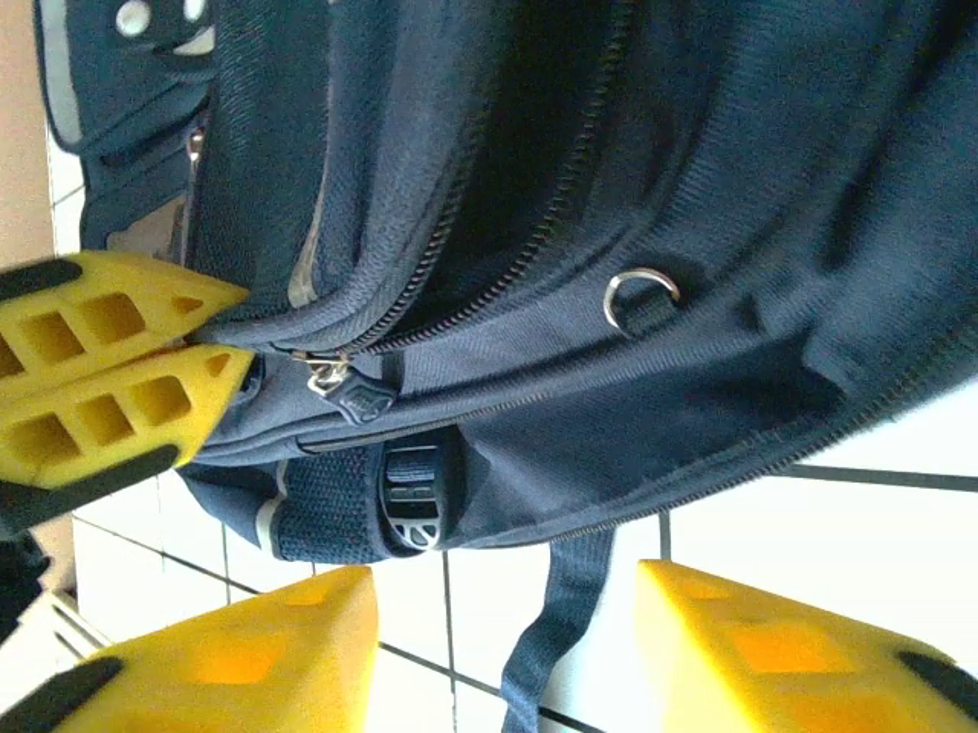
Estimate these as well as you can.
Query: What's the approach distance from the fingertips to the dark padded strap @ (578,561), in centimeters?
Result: Around 9.2 cm to go.
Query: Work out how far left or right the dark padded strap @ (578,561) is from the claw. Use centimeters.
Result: Should be 2.9 cm right.
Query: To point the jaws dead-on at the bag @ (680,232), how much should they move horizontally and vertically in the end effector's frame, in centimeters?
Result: Shift 3.9 cm right and 4.1 cm up.
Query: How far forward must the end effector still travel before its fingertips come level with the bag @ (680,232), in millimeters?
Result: The bag @ (680,232): 62 mm.
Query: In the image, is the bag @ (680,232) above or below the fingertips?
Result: In the image, the bag @ (680,232) is above the fingertips.
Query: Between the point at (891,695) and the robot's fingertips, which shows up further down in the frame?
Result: The point at (891,695) is further down in the frame.
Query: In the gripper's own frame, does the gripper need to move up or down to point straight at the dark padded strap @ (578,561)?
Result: The gripper should go down.
